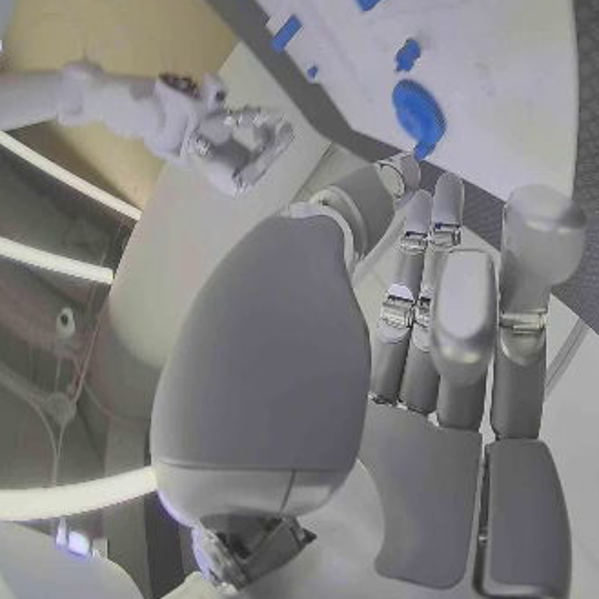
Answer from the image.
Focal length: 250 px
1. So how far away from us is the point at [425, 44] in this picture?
~12 cm.
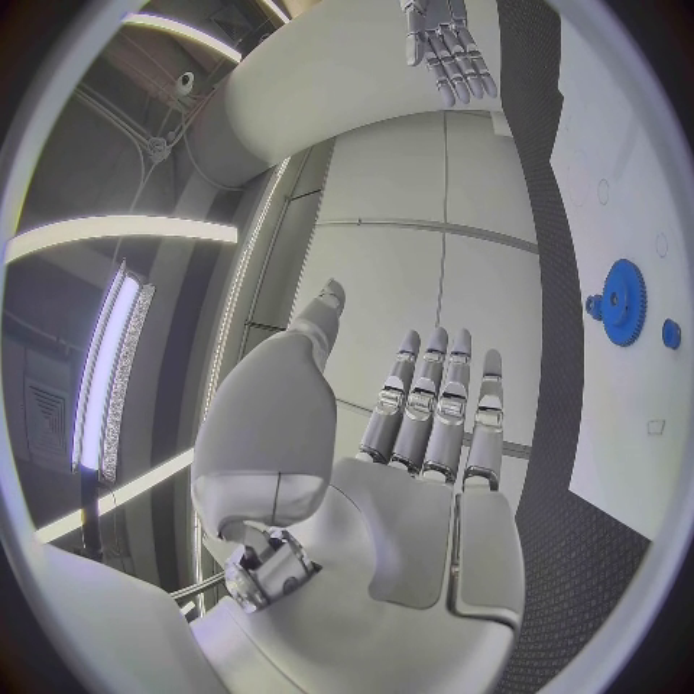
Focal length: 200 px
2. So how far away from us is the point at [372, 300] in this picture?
~101 cm.
